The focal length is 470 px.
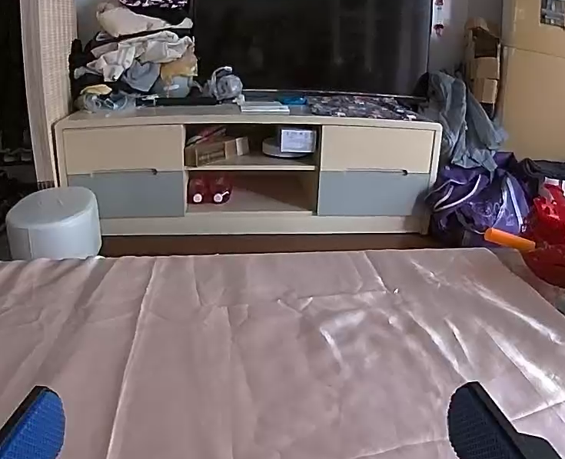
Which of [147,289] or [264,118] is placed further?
[264,118]

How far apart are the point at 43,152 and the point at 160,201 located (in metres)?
0.48

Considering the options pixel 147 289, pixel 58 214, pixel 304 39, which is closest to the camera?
pixel 147 289

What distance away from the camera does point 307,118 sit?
1.72 m

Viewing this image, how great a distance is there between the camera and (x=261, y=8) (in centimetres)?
189.0

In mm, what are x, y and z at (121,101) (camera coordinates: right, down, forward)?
(-635, -514, 1763)

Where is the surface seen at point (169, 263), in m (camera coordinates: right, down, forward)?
(-0.180, 0.053, 0.739)

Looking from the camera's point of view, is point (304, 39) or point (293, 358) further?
point (304, 39)

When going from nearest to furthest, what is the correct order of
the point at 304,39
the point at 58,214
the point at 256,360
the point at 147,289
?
the point at 256,360
the point at 147,289
the point at 58,214
the point at 304,39

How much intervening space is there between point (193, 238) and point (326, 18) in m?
1.12

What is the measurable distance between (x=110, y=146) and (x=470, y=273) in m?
1.35

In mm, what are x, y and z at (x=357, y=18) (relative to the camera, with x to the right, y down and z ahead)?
(345, -951, 1973)

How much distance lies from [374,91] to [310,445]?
75.53 inches

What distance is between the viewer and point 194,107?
1.80 m

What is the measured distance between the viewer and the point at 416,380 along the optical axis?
1.652 feet

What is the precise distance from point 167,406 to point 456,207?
1.58m

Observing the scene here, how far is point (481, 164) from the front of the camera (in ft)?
6.09

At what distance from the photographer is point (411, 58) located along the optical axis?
206.4 centimetres

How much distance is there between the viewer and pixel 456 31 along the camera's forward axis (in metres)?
2.12

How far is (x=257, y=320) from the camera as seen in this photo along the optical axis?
0.60 metres

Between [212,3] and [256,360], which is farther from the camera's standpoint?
[212,3]

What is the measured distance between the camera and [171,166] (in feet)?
5.60

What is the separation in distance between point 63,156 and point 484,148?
1.69 meters
